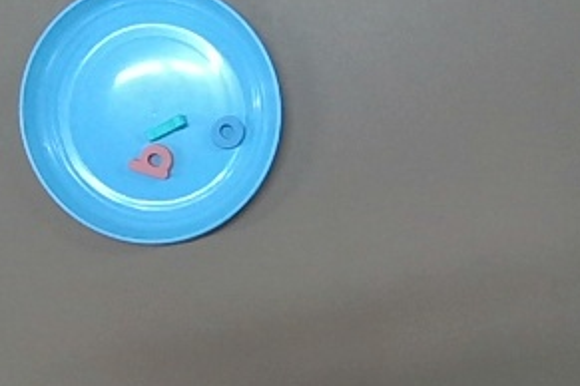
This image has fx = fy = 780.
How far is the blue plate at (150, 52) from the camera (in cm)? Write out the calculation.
Actual span ≈ 19.8 cm
Edge pixels: (20, 111), (280, 111)
Span in pixels = 280 − 20 = 260 px
Depth = focal length × actual span ÷ span in pixels = 780 × 19.8 ÷ 260 = 59.4 cm
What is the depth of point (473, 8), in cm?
58.2
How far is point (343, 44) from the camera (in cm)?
59.0
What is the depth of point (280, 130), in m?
0.599
